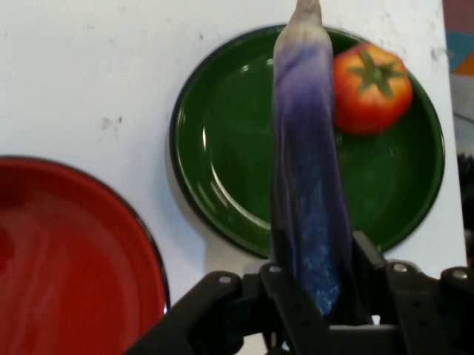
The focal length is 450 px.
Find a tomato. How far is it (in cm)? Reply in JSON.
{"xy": [374, 88], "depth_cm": 35.4}
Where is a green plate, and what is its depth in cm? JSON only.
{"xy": [222, 163], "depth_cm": 38.3}
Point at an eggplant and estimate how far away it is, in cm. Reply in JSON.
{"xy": [307, 171], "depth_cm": 17.0}
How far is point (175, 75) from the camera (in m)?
0.41
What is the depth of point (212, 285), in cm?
13.1
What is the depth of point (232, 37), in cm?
43.4
